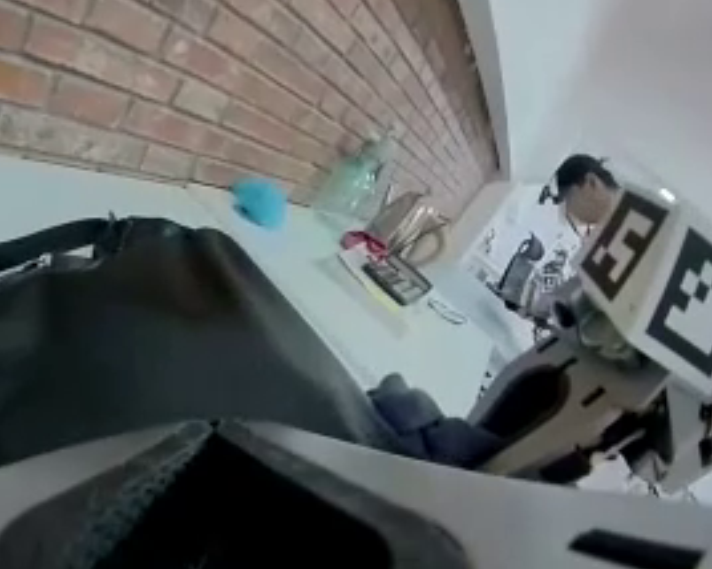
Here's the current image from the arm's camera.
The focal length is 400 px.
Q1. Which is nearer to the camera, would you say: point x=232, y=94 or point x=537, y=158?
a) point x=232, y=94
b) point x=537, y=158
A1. a)

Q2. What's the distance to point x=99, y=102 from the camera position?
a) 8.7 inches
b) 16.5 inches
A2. b)

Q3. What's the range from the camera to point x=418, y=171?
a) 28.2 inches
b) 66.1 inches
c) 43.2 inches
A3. b)

